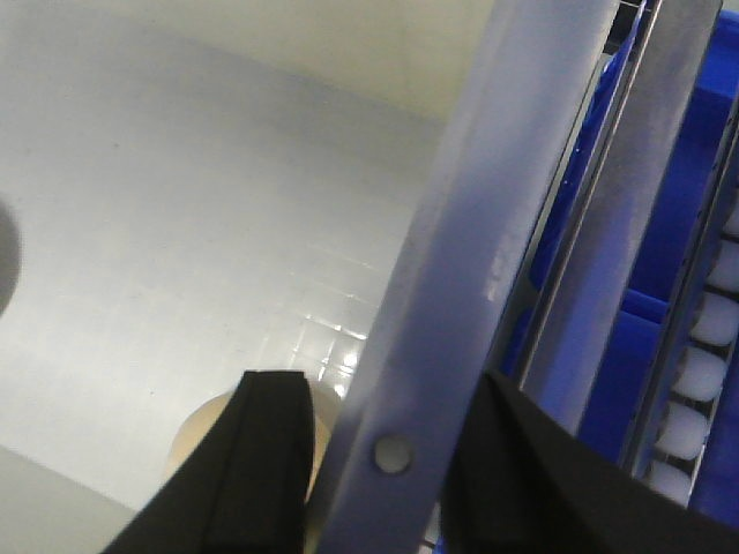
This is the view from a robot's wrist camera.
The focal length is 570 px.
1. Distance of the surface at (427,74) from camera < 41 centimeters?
Yes.
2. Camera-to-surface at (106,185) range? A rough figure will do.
34 centimeters.
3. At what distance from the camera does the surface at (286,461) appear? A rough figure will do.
9 centimeters.
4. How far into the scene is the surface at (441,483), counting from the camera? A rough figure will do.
8 centimeters.
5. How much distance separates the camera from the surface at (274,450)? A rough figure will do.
9 centimeters.
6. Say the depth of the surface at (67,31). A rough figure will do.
36 centimeters.
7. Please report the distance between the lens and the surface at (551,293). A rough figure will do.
31 centimeters.
